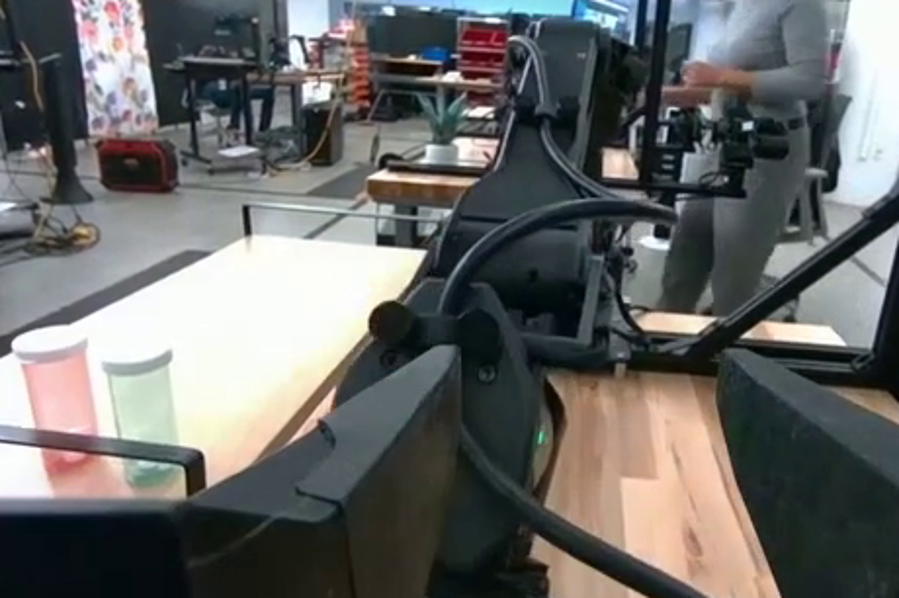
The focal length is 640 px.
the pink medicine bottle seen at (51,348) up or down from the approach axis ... down
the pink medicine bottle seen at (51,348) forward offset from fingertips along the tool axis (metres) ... 0.14
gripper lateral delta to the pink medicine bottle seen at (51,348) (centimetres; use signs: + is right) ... -22
